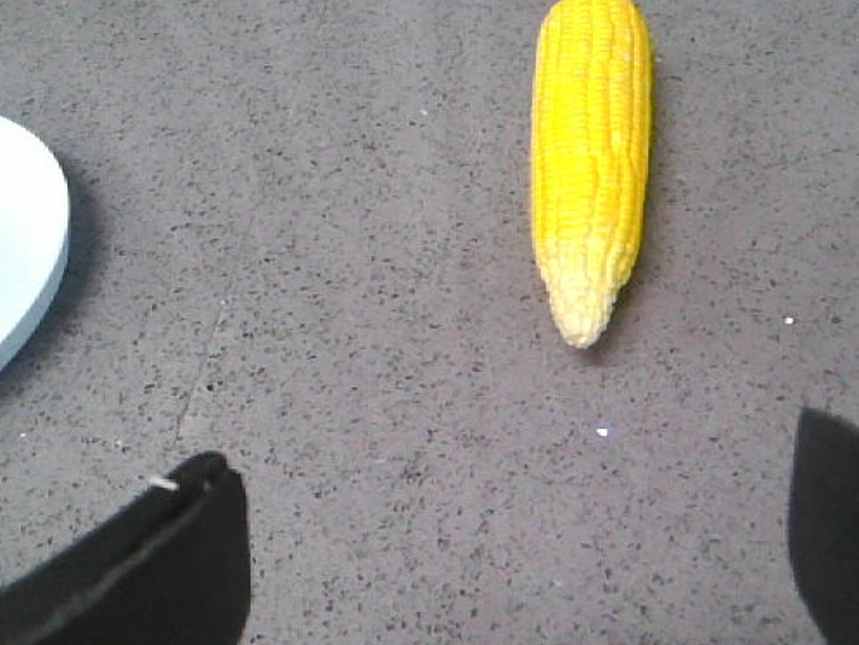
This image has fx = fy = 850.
### If the image centre were the origin and the x-axis pointed right, would the plate @ column 12, row 180's x value be negative or positive? Answer in JSON.
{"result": "negative"}

### Scanning this image right to left, as in Arabic, would you reach the plate @ column 12, row 180 after or before the centre? Answer in JSON.
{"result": "after"}

